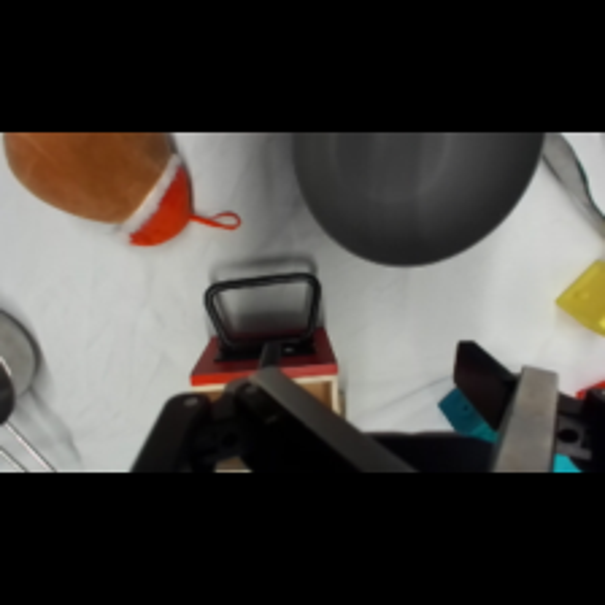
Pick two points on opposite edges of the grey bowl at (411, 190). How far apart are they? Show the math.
True size ≈ 15.9 cm
Edge pixels: (306, 199), (517, 199)
Size in pixels = 517 − 306 = 211 px
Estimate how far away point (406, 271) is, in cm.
32.7
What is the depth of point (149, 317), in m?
0.329
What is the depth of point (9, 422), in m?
0.364
